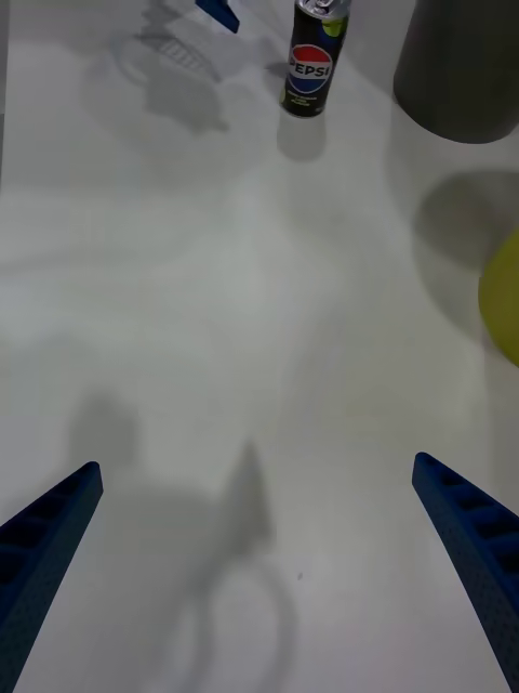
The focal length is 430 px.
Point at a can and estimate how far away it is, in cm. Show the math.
Pixel: (308, 59)
Endpoints: (289, 54), (336, 61)
Size in the image = sqrt((336 - 289)^2 + (61 - 54)^2) = 48 px
Real size ≈ 4.7 cm
Distance from the camera = focal length * real size / size in the image = 430 * 4.7 / 48 = 42.1 cm
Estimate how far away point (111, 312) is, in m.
0.34
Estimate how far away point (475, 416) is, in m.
0.36
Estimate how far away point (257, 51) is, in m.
0.50
